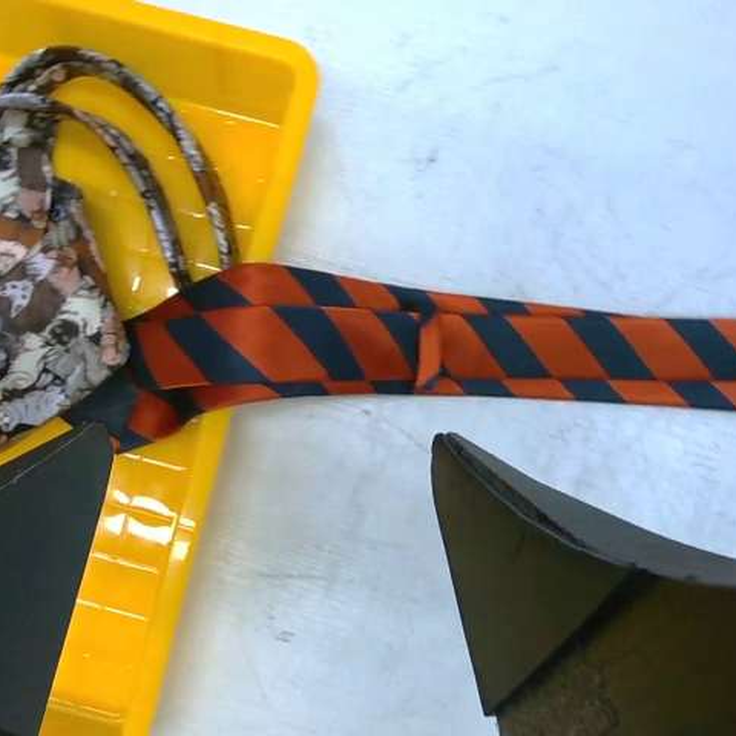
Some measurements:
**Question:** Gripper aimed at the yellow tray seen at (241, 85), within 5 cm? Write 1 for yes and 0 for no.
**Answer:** 1

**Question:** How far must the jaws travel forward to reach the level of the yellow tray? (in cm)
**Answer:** 22.5

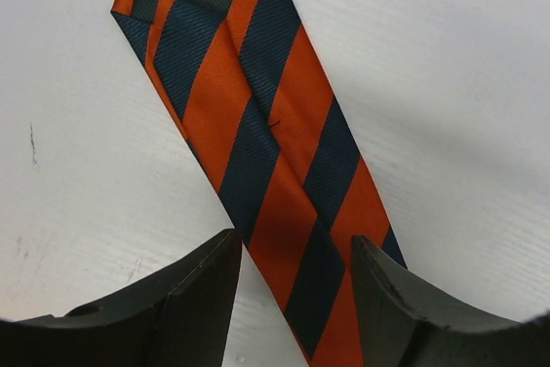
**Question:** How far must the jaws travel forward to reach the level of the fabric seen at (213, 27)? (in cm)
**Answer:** 7.4

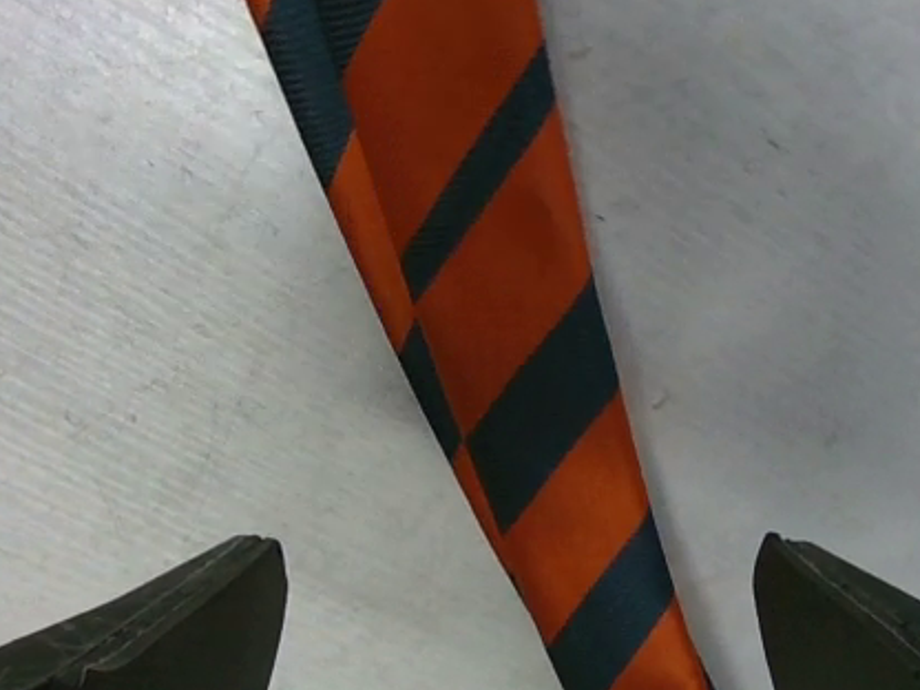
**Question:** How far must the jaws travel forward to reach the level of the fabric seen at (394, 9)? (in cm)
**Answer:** 5.5

